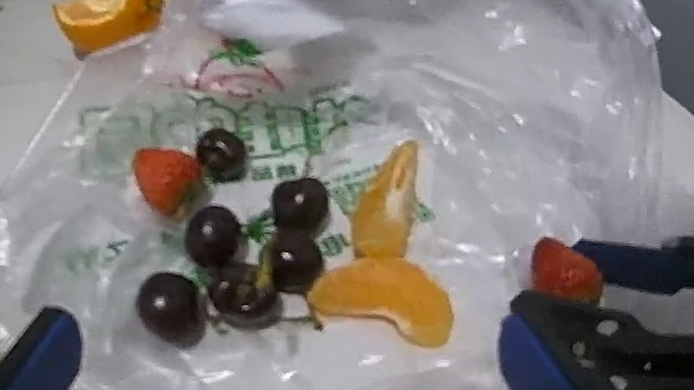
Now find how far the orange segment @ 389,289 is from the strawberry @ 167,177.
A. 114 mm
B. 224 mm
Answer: A
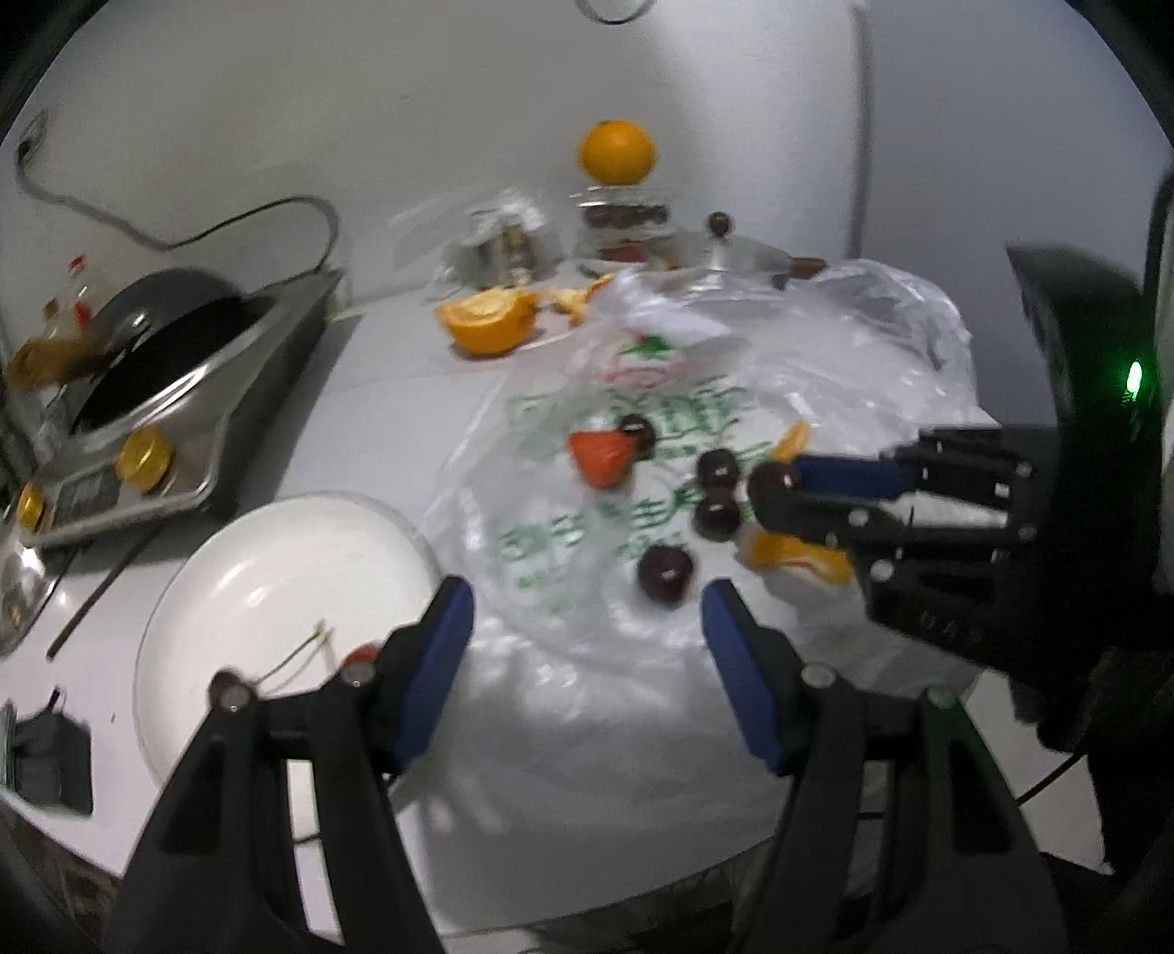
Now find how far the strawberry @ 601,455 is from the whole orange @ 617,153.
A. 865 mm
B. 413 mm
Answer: B
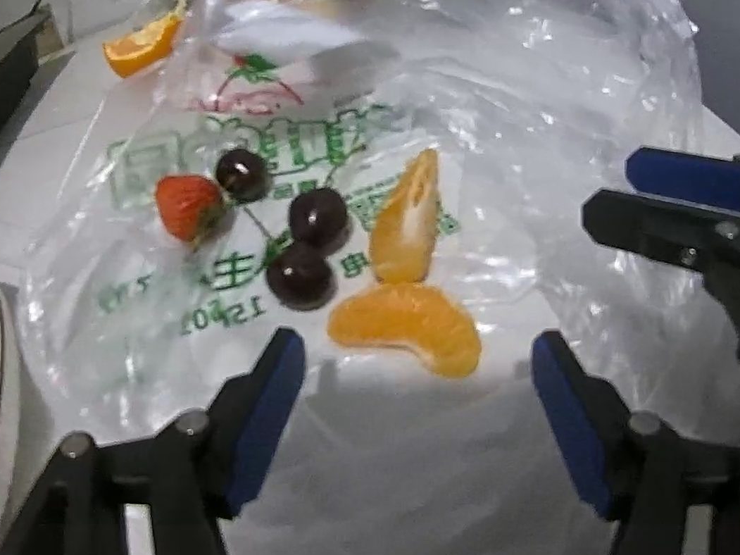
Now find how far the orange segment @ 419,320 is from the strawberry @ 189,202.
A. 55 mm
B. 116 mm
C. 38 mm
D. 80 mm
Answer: B
